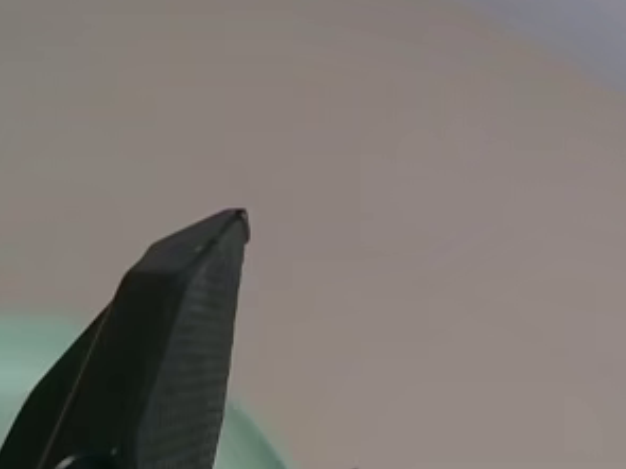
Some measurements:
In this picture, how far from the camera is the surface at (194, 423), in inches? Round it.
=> Maybe 4 inches.
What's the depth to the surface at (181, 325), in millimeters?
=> Estimated at 100 millimeters.
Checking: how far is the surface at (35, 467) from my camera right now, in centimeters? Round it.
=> It's about 8 centimeters away.
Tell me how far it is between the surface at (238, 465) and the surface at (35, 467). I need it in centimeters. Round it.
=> Close to 25 centimeters.
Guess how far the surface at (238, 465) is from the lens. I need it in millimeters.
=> That's 321 millimeters.
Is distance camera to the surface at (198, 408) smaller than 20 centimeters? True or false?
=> true
